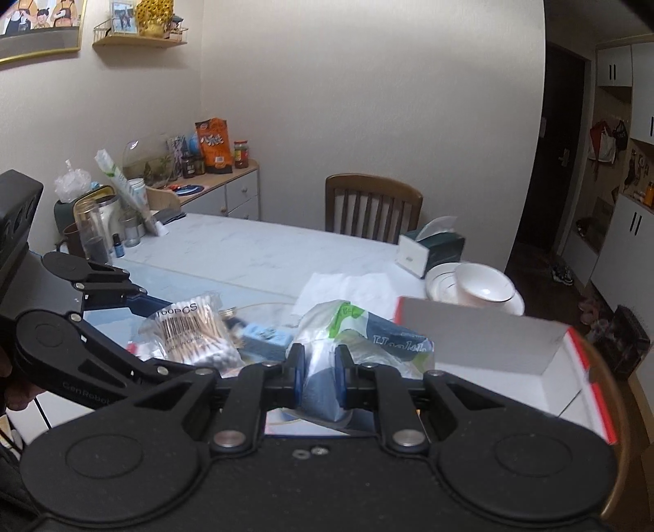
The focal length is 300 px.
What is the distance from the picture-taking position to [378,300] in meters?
0.567

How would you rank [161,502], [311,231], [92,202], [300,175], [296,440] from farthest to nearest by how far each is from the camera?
[300,175] > [311,231] > [92,202] > [296,440] > [161,502]

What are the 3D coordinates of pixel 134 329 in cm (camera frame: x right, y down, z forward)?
(-33.1, 8.7, 46.3)

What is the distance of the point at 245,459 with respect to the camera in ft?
0.164

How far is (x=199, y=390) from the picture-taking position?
0.076m

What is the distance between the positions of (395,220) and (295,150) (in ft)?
1.883

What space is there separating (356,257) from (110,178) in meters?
0.669

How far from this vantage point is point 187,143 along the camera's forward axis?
1294 millimetres

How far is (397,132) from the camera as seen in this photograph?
118.6cm

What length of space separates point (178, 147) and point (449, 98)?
4.051 feet

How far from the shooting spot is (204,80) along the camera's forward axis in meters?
1.256

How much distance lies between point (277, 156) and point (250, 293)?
103.4 cm

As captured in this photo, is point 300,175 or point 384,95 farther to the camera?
point 300,175

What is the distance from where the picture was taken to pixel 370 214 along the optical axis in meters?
1.397

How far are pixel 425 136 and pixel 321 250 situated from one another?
82.3 cm

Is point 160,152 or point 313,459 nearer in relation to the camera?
point 313,459

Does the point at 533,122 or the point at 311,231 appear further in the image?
the point at 533,122

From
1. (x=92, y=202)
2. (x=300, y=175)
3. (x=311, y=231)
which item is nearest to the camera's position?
(x=92, y=202)

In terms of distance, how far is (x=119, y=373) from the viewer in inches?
5.32

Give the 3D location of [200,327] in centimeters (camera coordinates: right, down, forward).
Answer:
(-8.8, 3.5, 20.8)

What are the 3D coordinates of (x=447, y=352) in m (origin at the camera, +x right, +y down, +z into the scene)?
(0.189, 0.108, 0.419)

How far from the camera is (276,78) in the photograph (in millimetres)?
1186

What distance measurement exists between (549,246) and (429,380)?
3469 millimetres
